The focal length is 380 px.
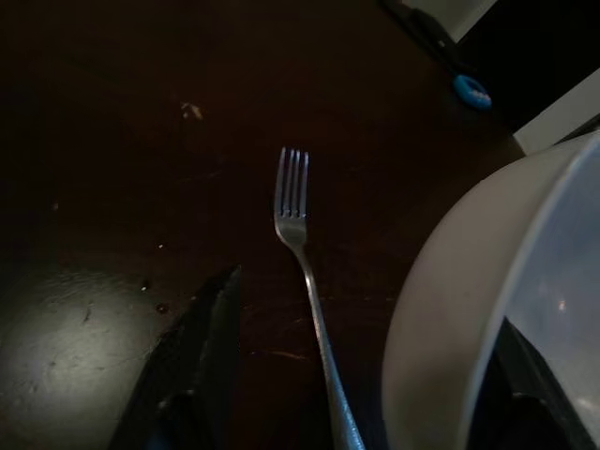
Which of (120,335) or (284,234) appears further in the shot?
(284,234)

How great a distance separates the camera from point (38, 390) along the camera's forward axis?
13.2 centimetres

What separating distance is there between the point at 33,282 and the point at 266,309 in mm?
102

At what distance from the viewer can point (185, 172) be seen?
0.22 meters

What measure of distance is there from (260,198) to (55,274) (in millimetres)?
117

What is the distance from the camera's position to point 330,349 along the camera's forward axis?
0.661 feet

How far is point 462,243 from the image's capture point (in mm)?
77

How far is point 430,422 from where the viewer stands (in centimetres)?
6.9

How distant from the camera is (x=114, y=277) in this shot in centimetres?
16.6

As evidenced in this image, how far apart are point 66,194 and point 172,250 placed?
0.176 feet

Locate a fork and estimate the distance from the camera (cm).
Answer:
[307,273], 22.1 cm

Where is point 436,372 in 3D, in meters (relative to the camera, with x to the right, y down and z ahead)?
(0.025, 0.027, 0.070)

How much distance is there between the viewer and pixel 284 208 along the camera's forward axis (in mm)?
241

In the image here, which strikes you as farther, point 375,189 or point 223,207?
point 375,189

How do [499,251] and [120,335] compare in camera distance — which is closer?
[499,251]

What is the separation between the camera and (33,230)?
0.521ft

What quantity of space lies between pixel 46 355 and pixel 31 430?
0.02 meters

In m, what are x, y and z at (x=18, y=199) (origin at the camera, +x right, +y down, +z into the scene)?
(-0.120, -0.010, 0.162)
